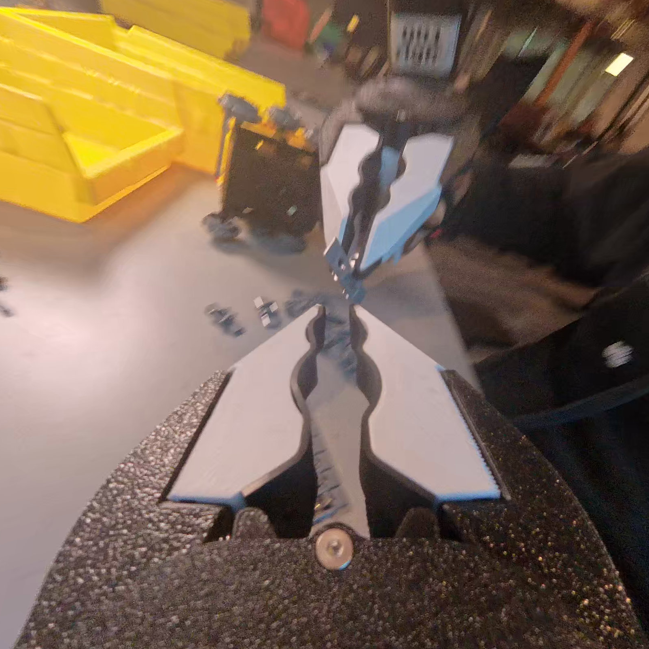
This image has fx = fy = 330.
foreground pick, the surface at column 51, row 360 vs the surface at column 66, row 432: the surface at column 66, row 432
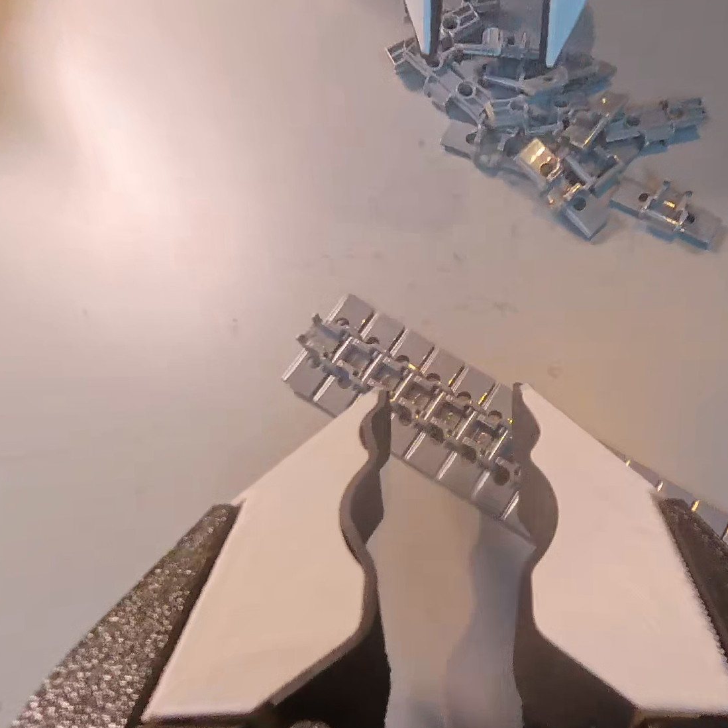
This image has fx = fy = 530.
foreground pick, the surface at column 8, row 87 vs the surface at column 197, row 399: the surface at column 197, row 399
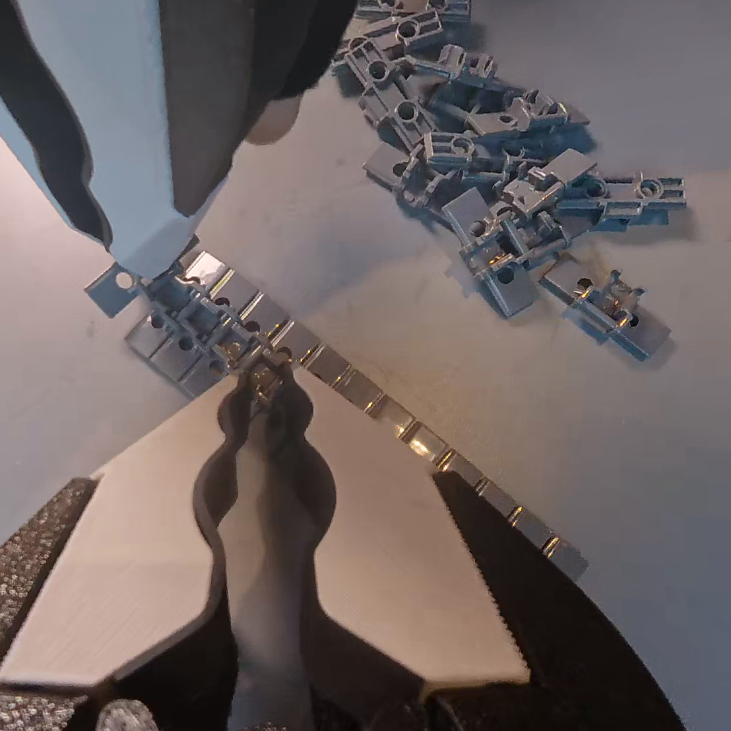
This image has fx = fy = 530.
foreground pick, the end link at column 113, row 290 vs the surface at column 673, row 178: the end link at column 113, row 290
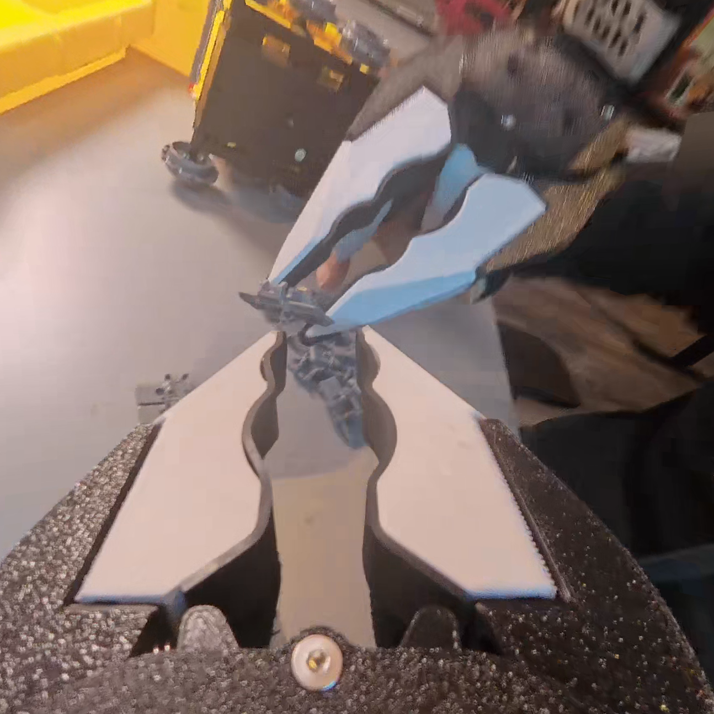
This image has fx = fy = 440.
foreground pick, the assembly at column 284, row 303 vs the black-and-yellow wheeled model at column 287, row 97: the assembly
